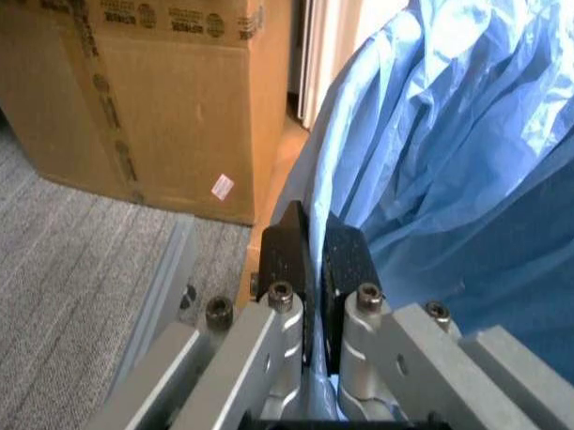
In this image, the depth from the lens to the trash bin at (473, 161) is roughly 19.7 centimeters.
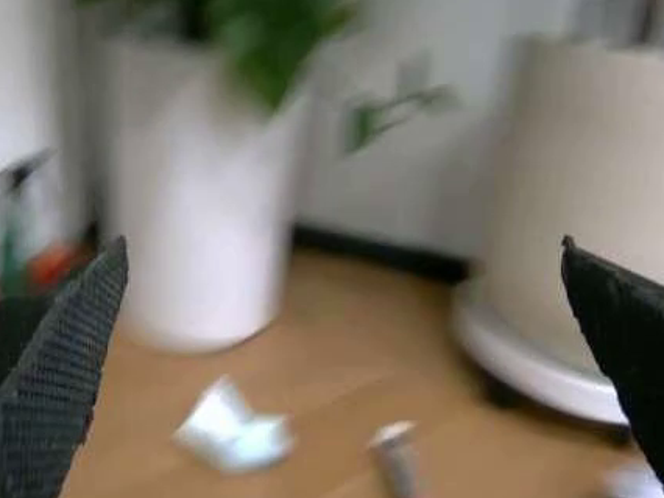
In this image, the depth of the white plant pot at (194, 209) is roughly 85.3 centimeters.
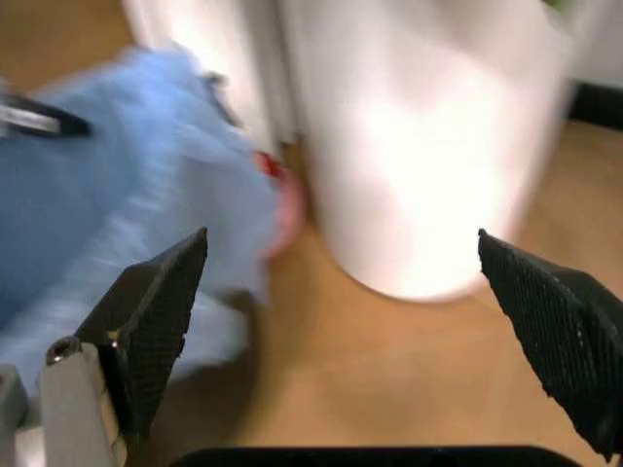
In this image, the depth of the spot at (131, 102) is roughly 28.6 centimeters.
